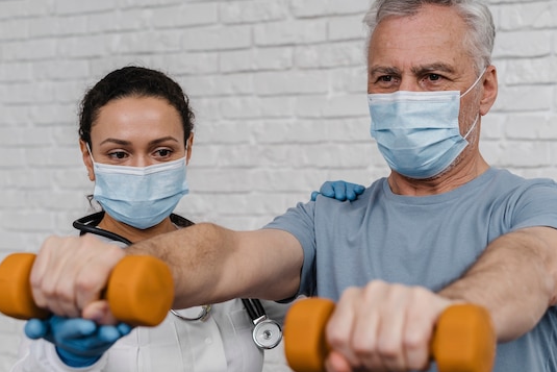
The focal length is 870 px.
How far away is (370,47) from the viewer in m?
1.56

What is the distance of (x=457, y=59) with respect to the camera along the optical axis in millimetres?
1517

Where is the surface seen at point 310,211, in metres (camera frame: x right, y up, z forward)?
(0.06, -0.05, 1.60)

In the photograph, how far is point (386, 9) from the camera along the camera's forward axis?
5.05 ft

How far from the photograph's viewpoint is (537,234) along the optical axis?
1.12m

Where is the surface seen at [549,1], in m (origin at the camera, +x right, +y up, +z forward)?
(0.72, 0.49, 2.30)

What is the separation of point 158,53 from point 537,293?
2.02 meters

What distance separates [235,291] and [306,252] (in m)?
0.22

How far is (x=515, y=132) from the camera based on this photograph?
2333mm

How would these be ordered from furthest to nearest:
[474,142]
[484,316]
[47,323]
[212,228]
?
1. [474,142]
2. [212,228]
3. [47,323]
4. [484,316]

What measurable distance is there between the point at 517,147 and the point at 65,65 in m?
1.55

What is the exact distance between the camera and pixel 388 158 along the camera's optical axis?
1.57m

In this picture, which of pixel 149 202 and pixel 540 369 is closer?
pixel 540 369

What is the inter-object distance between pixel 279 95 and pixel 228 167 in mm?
280

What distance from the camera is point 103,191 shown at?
183 cm

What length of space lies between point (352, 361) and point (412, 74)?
2.57 feet

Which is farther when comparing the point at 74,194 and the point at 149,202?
the point at 74,194

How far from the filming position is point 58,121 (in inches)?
117

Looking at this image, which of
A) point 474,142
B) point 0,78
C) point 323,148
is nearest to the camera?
point 474,142

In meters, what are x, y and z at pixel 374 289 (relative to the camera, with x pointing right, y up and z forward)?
(0.09, -0.10, 0.82)

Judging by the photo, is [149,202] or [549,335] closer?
[549,335]

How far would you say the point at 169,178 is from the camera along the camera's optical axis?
6.02 feet

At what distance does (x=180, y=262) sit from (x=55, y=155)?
190 cm
